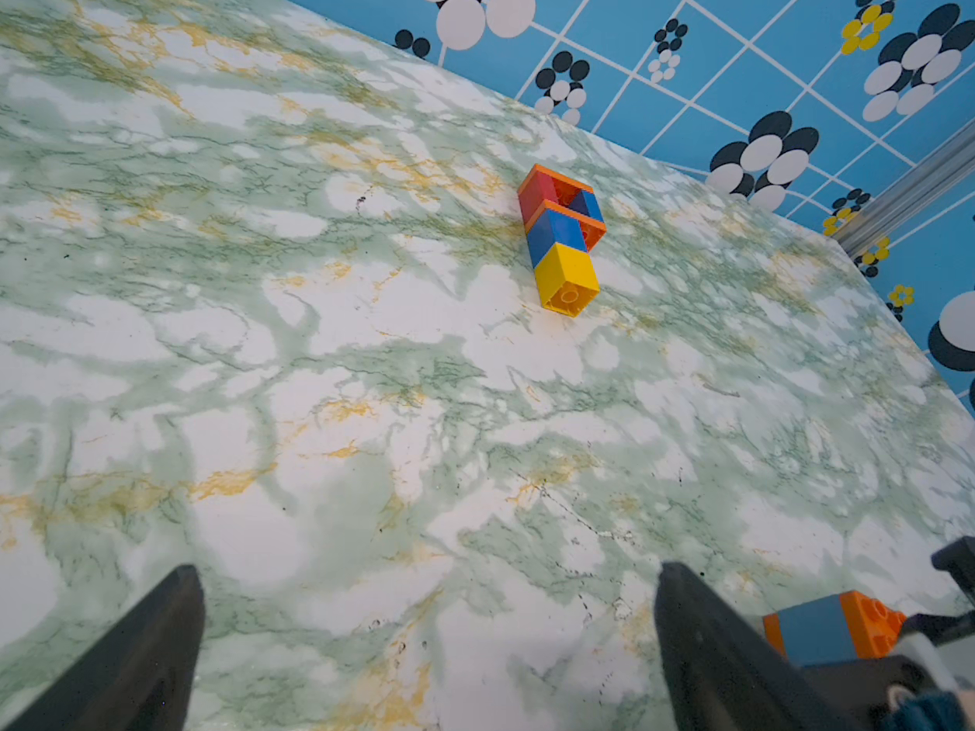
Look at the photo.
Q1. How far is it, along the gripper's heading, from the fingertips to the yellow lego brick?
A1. 288 mm

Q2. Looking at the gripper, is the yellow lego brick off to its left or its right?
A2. right

